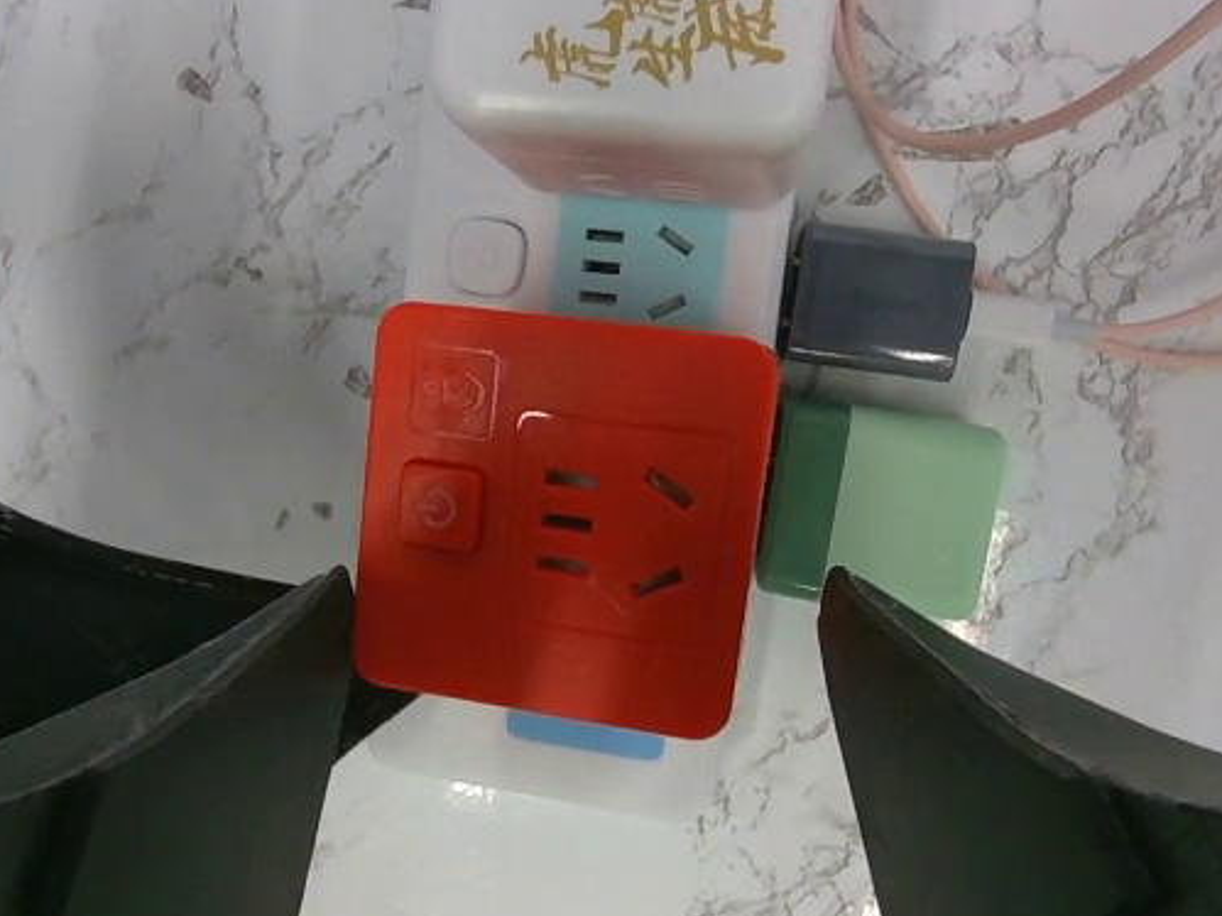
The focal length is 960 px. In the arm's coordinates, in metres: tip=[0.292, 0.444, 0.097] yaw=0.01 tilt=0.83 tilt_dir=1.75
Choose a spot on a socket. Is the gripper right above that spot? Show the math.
Socket: pixel (606, 775)
Where the gripper would land: (583, 598)
Error right in the image ≈ -0.005 m (as if seen from straight overhead; perspective puts the point's pixel right of the landing spot)
Error up in the image ≈ -0.048 m
Image right, in the arm's axes = (cos(yaw), sin(yaw)) = (cos(0.01), sin(0.01)) = (1.000, 0.010)
Image up, in the arm's axes = (-sin(yaw), cos(yaw)) = (-0.010, 1.000)
Move = error right × image right + error up × image up = -0.005 × (1.000, 0.010) + (-0.048) × (-0.010, 1.000) = (-0.005, -0.048) m
Target = tip + move = (0.292, 0.444) + (-0.005, -0.048) = (0.287, 0.396) m
Length of the move = √((-0.005)² + (-0.048)²) = 0.048 m
Lined up (within 0.02 m)? 0.048 ≥ 0.02, so no
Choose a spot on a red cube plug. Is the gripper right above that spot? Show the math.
Red cube plug: pixel (564, 520)
Where the gripper would land: (583, 598)
Error right in the image ≈ -0.001 m
Error up in the image ≈ 0.013 m
Image right, in the arm's axes = (cos(yaw), sin(yaw)) = (cos(0.01), sin(0.01)) = (1.000, 0.010)
Image up, in the arm's axes = (-sin(yaw), cos(yaw)) = (-0.010, 1.000)
Move = error right × image right + error up × image up = -0.001 × (1.000, 0.010) + 0.013 × (-0.010, 1.000) = (-0.001, 0.013) m
Target = tip + move = (0.292, 0.444) + (-0.001, 0.013) = (0.291, 0.457) m
Length of the move = √((-0.001)² + 0.013²) = 0.013 m
Lined up (within 0.02 m)? 0.013 < 0.02, so yes
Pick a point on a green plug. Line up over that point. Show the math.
Green plug: pixel (885, 510)
Where the gripper would land: (583, 598)
Error right in the image ≈ 0.051 m
Error up in the image ≈ 0.009 m
Image right, in the arm's axes = (cos(yaw), sin(yaw)) = (cos(0.01), sin(0.01)) = (1.000, 0.010)
Image up, in the arm's axes = (-sin(yaw), cos(yaw)) = (-0.010, 1.000)
Move = error right × image right + error up × image up = 0.051 × (1.000, 0.010) + 0.009 × (-0.010, 1.000) = (0.051, 0.010) m
Target = tip + move = (0.292, 0.444) + (0.051, 0.010) = (0.343, 0.454) m
Length of the move = √(0.051² + 0.010²) = 0.052 m
Already lined up (within 0.02 m)? 0.052 ≥ 0.02, so no
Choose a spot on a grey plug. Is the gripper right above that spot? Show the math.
Grey plug: pixel (875, 297)
Where the gripper would land: (583, 598)
Error right in the image ≈ 0.049 m
Error up in the image ≈ 0.051 m
Image right, in the arm's axes = (cos(yaw), sin(yaw)) = (cos(0.01), sin(0.01)) = (1.000, 0.010)
Image up, in the arm's axes = (-sin(yaw), cos(yaw)) = (-0.010, 1.000)
Move = error right × image right + error up × image up = 0.049 × (1.000, 0.010) + 0.051 × (-0.010, 1.000) = (0.048, 0.051) m
Target = tip + move = (0.292, 0.444) + (0.048, 0.051) = (0.340, 0.495) m
Length of the move = √(0.048² + 0.051²) = 0.070 m
Lined up (within 0.02 m)? 0.070 ≥ 0.02, so no
